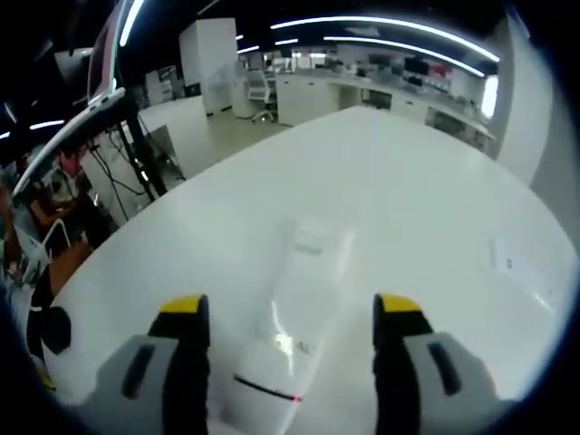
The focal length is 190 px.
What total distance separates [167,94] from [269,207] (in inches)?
203.68

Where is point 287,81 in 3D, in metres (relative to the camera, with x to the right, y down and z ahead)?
(-0.015, -1.772, 2.075)

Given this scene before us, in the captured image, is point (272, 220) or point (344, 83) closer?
point (272, 220)

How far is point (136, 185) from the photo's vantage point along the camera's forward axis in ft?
3.83

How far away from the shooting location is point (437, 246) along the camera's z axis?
0.515 ft

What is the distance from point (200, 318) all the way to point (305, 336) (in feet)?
0.24

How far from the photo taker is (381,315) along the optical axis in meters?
0.08

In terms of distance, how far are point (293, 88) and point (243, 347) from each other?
8.714ft

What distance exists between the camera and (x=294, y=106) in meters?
2.28

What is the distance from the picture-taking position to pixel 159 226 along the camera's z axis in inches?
7.78

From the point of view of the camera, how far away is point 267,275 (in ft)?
0.49

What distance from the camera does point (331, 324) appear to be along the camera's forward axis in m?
0.12

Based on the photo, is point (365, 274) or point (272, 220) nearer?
point (365, 274)

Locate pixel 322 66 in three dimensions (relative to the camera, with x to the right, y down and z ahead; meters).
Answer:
(0.774, -3.452, 3.399)

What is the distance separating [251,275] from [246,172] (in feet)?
0.54

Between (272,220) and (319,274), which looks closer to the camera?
(319,274)

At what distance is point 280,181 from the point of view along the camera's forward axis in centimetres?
24.8

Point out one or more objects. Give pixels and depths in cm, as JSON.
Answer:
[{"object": "white tabletop", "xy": [408, 199], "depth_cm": 21.2}, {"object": "flat-lying white plastic tube", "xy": [299, 317], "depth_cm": 12.4}]
